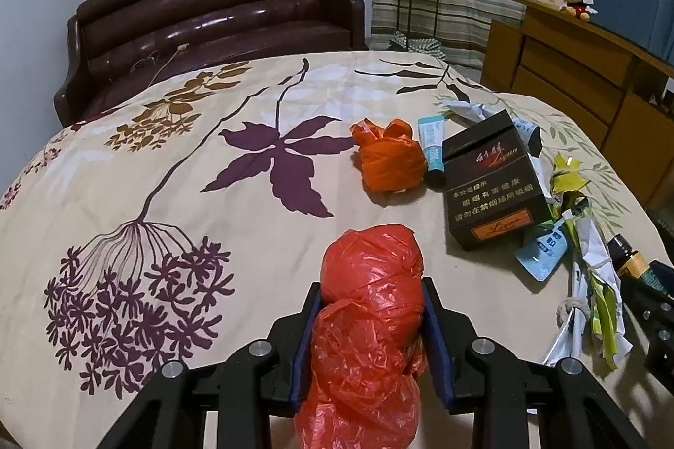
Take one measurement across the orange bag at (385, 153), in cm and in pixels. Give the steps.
Real size ≈ 3.8 cm
Opposite edges: (360, 160), (419, 145)
Size in pixels = √((419 - 360)² + (160 - 145)²) = 61 px
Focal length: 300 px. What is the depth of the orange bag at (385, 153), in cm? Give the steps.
Distance = focal length · real size / size in pixels = 300 · 3.8 / 61 = 18.7 cm
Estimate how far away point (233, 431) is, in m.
0.045
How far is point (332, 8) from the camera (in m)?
1.615
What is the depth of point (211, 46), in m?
1.391
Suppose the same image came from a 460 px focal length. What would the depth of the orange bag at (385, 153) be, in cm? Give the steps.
Distance = focal length · real size / size in pixels = 460 · 3.8 / 61 = 28.7 cm
